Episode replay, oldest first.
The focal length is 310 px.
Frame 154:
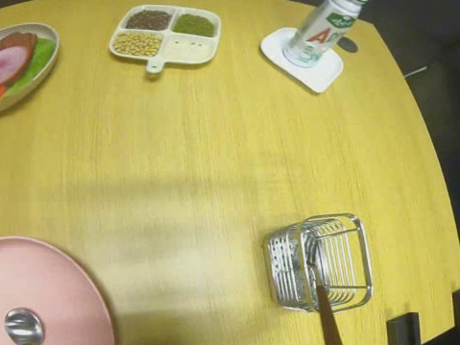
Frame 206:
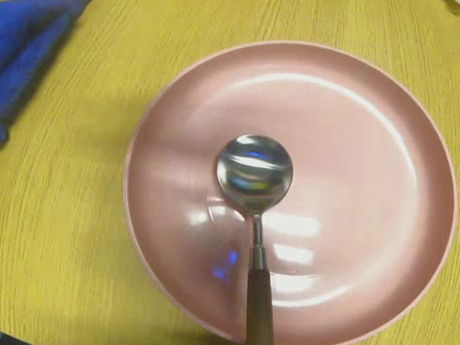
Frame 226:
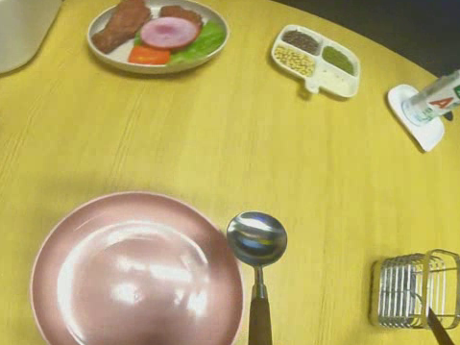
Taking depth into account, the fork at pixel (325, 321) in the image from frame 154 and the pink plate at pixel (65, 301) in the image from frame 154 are ten inches apart.
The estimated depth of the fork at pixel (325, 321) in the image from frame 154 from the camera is eight inches.
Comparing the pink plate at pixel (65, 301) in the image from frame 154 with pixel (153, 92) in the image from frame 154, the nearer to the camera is the pink plate at pixel (65, 301) in the image from frame 154.
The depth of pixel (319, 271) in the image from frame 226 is thirteen inches.
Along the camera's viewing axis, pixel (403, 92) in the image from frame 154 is twenty-four inches out.
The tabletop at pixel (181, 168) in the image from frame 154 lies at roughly fifteen inches from the camera.
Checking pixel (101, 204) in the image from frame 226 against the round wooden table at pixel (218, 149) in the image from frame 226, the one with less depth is pixel (101, 204) in the image from frame 226.
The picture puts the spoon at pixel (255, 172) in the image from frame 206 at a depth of seven inches.
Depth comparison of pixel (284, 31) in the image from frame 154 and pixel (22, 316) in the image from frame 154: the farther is pixel (284, 31) in the image from frame 154.
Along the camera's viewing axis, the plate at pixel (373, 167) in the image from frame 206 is eight inches out.
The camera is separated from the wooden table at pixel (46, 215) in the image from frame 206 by seven inches.
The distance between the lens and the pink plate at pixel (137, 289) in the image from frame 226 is eleven inches.
